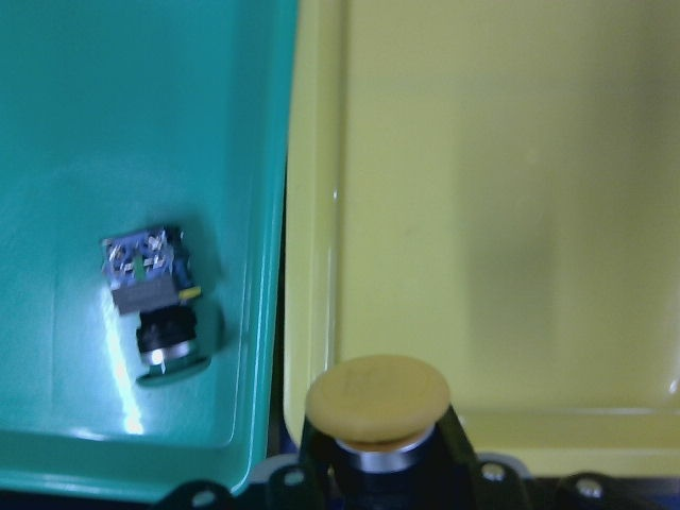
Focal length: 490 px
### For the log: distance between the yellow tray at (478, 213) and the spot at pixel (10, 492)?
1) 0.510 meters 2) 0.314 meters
2

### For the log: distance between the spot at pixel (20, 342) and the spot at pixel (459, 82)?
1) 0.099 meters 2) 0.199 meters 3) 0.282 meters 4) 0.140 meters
3

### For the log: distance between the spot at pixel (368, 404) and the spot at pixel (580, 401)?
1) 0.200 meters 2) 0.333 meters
1

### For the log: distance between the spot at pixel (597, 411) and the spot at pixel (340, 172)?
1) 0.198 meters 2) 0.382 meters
1

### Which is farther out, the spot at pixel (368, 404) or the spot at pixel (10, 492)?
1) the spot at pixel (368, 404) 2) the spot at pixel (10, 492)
2

